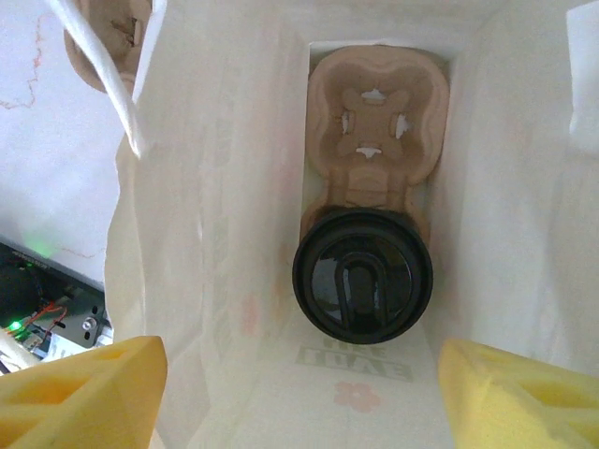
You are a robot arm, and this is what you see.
The actual distance between the takeout coffee at column 364, row 282 and the brown pulp carrier at column 379, row 131 is close to 6.2 inches.
From where the picture was taken, the spot at column 208, row 357 is about 6.2 inches away.
The brown pulp carrier at column 379, row 131 is at a depth of 12.7 inches.
The distance from the spot at column 148, row 86 to the spot at column 571, row 119 is 4.9 inches.
The estimated depth of the takeout coffee at column 364, row 282 from the camera is 8.7 inches.
